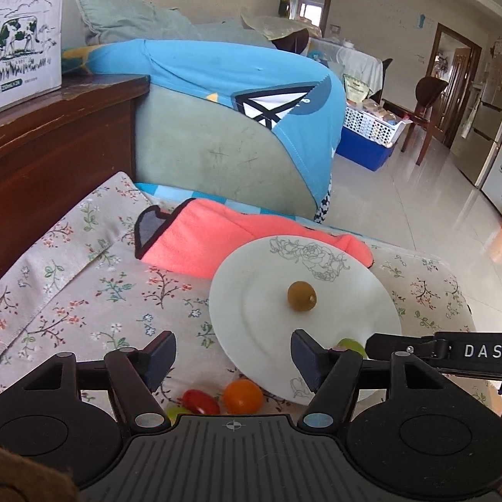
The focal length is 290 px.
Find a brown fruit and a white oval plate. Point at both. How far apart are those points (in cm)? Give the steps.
Brown fruit: pixel (302, 295), depth ≈ 28.4 cm
White oval plate: pixel (254, 323), depth ≈ 26.6 cm
Difference in the image plane ≈ 5.5 cm
Depth difference = 28.4 - 26.6 = 1.8 cm
Distance = sqrt(difference in the image plane^2 + depth difference^2) = sqrt(5.5^2 + 1.8^2) = 5.8 cm
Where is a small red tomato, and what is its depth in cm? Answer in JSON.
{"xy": [196, 401], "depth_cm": 19.6}
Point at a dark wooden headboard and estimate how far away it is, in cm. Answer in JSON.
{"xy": [5, 178], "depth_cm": 20.4}
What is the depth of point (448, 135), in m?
3.246
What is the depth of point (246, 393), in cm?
19.9
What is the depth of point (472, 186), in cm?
218.7
